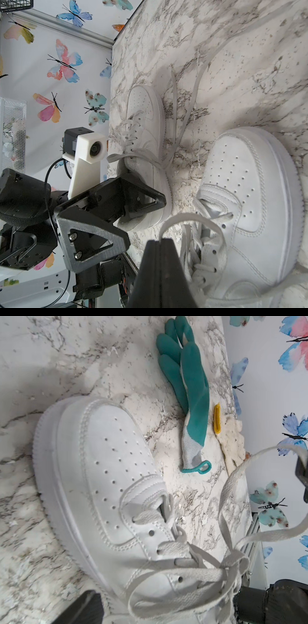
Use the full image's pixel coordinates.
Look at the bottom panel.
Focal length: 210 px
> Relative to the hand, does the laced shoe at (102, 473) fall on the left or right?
left
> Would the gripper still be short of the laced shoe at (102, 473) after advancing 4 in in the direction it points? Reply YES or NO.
NO
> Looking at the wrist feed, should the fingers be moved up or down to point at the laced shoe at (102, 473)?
up
